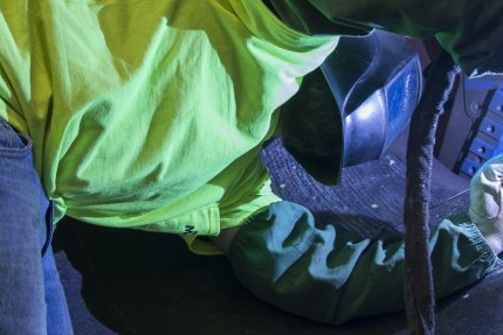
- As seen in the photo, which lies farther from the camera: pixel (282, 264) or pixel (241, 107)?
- Pixel (282, 264).
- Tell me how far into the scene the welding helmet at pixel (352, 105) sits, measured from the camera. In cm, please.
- 182 cm.
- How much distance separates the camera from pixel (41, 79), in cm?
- 144 cm.
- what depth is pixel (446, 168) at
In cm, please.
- 249 cm.
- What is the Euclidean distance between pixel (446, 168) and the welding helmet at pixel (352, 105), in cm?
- 74 cm.
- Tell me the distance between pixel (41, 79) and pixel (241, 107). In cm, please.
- 30 cm.
